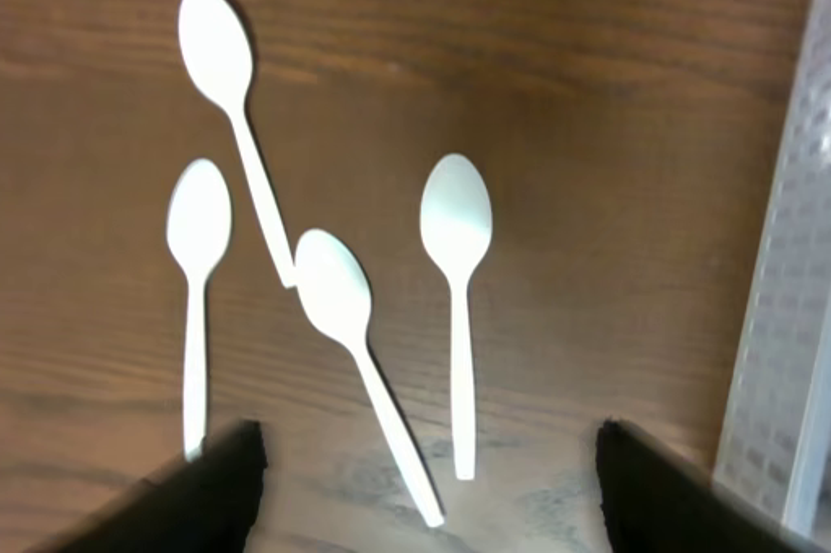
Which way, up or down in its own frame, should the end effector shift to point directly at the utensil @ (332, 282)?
For pointing at the utensil @ (332, 282), the required vertical shift in the gripper's frame is down.

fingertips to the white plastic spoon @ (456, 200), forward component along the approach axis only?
Looks like 19.3 cm.

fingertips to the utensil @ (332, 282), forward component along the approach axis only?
Looks like 18.0 cm.

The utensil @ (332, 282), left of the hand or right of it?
That's left.

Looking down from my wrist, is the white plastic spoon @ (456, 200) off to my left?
nope

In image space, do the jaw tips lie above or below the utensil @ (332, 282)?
The jaw tips appear below the utensil @ (332, 282) in the shot.

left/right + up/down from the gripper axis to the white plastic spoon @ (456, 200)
Move the gripper 1.7 cm to the right and 2.2 cm down.

